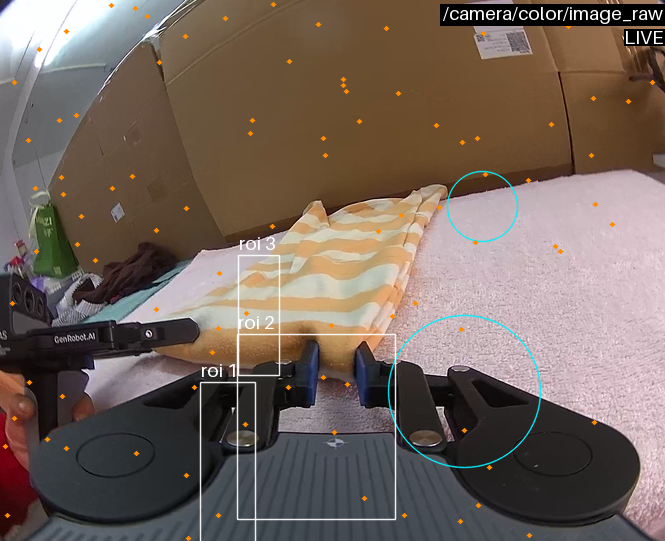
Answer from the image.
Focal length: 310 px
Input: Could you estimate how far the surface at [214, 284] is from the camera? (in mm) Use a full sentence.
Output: The surface at [214, 284] lies at roughly 418 millimeters from the camera.
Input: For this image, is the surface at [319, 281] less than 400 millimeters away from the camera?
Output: Yes.
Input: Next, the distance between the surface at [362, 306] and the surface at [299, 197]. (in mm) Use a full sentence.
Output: The 3D distance between the surface at [362, 306] and the surface at [299, 197] comes to 388 millimeters.
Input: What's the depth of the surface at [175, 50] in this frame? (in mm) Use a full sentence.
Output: The surface at [175, 50] has a depth from the camera of 447 millimeters.
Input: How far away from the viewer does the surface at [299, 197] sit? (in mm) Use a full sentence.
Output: Along the camera's viewing axis, the surface at [299, 197] is 522 millimeters out.
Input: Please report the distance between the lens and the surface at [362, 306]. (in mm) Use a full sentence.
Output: Along the camera's viewing axis, the surface at [362, 306] is 169 millimeters out.
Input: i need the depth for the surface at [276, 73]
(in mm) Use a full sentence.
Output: The surface at [276, 73] lies at roughly 418 millimeters from the camera.
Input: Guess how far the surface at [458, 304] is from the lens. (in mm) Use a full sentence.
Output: From the lens, the surface at [458, 304] is about 184 millimeters away.
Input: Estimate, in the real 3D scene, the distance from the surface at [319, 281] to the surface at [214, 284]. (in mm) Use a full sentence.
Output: The vector from the surface at [319, 281] to the surface at [214, 284] has a length of 253 millimeters.
